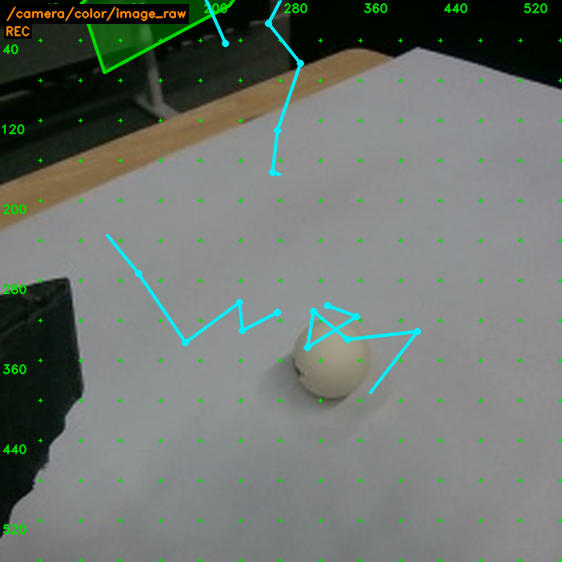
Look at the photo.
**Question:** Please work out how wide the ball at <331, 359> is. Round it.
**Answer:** around 4 centimetres

